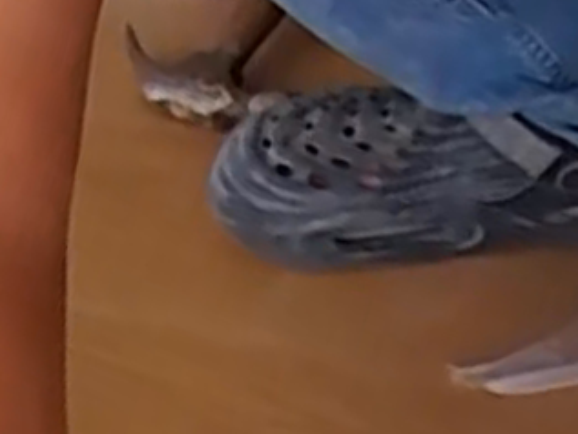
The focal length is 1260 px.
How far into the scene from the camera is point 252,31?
33.05 inches

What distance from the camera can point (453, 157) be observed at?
64.1 centimetres

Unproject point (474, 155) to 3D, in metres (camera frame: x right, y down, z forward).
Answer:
(0.095, -0.031, 0.639)

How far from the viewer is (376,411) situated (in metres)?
0.59

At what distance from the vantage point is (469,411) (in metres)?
0.59

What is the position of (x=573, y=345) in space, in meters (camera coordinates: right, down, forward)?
(0.139, 0.063, 0.608)

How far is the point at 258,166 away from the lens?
666 mm

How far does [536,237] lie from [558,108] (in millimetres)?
86

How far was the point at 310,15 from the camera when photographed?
1.913 feet

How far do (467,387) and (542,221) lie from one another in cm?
11.6

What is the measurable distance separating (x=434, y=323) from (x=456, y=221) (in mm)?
67

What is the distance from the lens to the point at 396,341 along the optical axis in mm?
629

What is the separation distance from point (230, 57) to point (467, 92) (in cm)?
24.6

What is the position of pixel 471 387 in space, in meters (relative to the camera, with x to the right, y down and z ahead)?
(0.087, 0.081, 0.592)

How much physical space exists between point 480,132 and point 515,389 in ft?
0.43

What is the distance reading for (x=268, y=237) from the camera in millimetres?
669

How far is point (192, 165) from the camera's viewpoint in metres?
0.78
